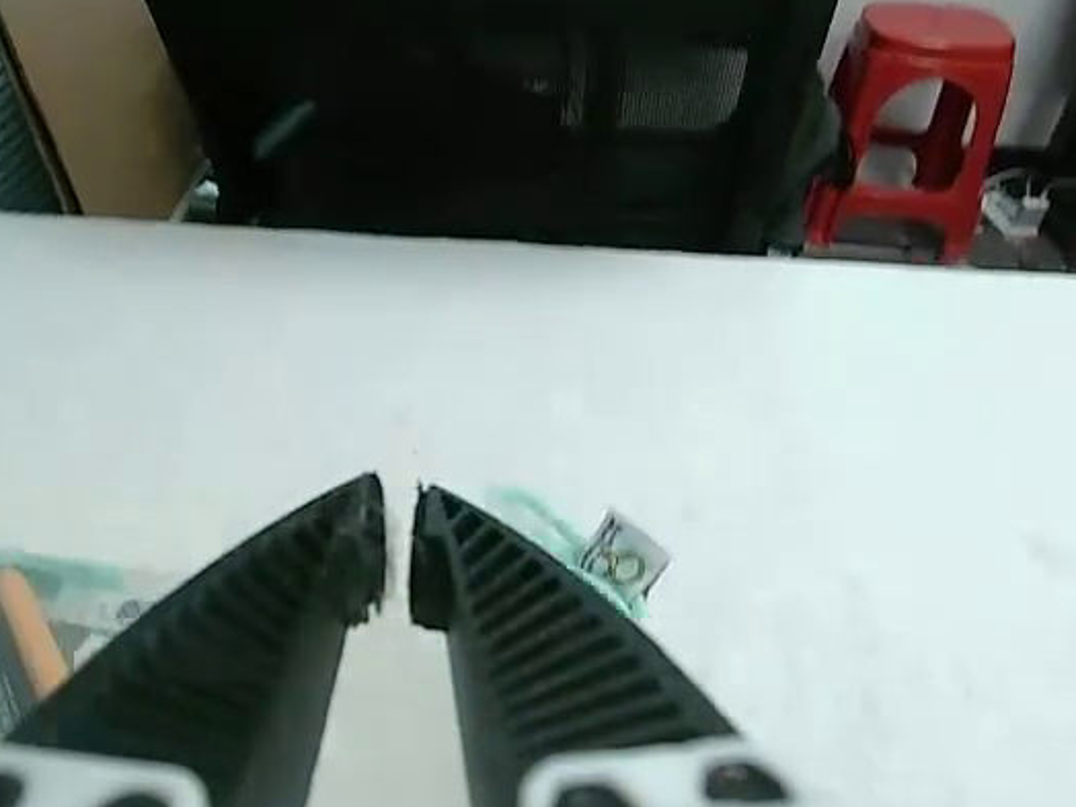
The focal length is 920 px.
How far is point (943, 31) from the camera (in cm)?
166.3
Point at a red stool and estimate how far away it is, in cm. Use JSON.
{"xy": [904, 46], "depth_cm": 163.7}
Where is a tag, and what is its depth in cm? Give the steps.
Pixel: (621, 555)
Endpoints: (593, 535), (653, 581)
Size in pixels = √((653 - 593)² + (581 - 535)²) = 76 px
Actual size ≈ 2.9 cm
Distance from the camera = focal length · actual size / size in pixels = 920 · 2.9 / 76 = 35.1 cm
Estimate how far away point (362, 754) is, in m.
0.296
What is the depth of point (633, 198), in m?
0.706
